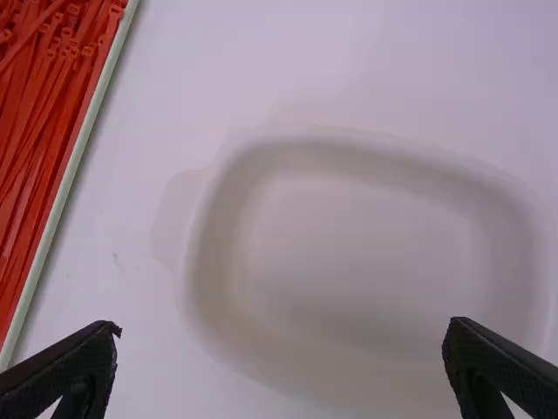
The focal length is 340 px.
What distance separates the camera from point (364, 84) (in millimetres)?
244

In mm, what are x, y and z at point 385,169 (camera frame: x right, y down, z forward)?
(65, -27, 212)

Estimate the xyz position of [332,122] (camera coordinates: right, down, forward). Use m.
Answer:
(0.037, -0.064, 0.242)

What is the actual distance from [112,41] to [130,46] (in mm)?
15

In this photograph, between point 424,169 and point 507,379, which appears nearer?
point 507,379

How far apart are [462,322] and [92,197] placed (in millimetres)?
263

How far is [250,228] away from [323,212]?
51 mm

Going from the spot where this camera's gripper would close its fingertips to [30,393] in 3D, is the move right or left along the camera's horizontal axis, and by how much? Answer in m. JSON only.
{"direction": "left", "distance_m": 0.048}

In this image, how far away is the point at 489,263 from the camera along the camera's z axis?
0.201 m

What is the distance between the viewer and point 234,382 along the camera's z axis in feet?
0.730

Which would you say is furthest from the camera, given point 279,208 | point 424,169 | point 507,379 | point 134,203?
point 134,203

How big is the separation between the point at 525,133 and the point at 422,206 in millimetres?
83

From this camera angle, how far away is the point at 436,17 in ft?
0.800

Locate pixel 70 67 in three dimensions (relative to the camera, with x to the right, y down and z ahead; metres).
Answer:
(-0.165, -0.115, 0.266)

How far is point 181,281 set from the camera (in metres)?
0.197

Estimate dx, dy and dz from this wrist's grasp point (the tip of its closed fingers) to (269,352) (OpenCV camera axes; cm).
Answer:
(-0.7, 5.4, 12.4)

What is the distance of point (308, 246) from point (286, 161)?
0.190 ft

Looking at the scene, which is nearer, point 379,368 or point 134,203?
point 379,368

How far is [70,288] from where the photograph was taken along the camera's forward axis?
253 mm

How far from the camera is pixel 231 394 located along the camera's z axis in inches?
8.72

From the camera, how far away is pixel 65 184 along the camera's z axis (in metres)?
0.257

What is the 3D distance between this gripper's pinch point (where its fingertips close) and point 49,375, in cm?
5.4

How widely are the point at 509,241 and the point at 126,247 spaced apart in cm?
24.9

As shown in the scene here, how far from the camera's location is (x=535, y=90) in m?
0.224

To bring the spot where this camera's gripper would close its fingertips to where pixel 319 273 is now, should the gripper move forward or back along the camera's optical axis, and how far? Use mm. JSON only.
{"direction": "forward", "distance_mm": 129}

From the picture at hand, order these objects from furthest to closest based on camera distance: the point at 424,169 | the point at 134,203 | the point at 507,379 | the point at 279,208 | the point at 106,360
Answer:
the point at 134,203
the point at 279,208
the point at 424,169
the point at 106,360
the point at 507,379

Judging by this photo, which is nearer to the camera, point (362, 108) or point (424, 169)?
point (424, 169)
